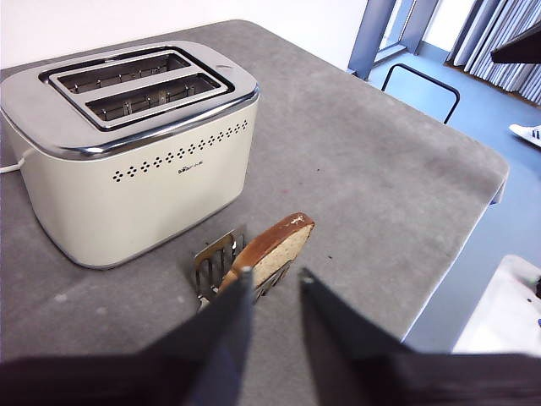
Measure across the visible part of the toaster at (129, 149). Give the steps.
Actual size ≈ 26.1 cm
Edges: (23, 181), (257, 111)
Size in the image = sqrt((257 - 23)^2 + (181 - 111)^2) = 244 px
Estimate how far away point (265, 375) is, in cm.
39.5
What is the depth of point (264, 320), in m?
0.437
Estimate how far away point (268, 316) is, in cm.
44.2
